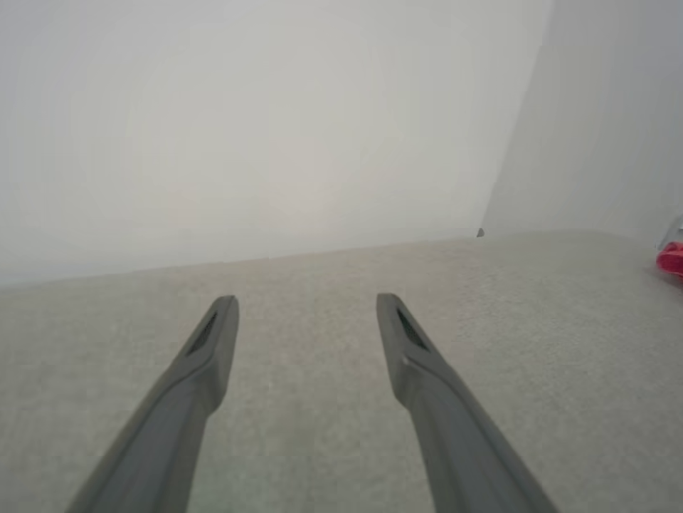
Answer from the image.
How far from the camera would you say the pale wall at column 178, row 128 is in cm? Format: JSON
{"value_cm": 39.4}

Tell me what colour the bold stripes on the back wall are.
It has no bold stripes; it's plain.

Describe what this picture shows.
Two grey gripper fingers reach over a mostly empty, speckled beige-grey surface with pale walls behind it and a shiny red object cut off at the right edge.

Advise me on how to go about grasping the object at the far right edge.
Move right to see it fully first.

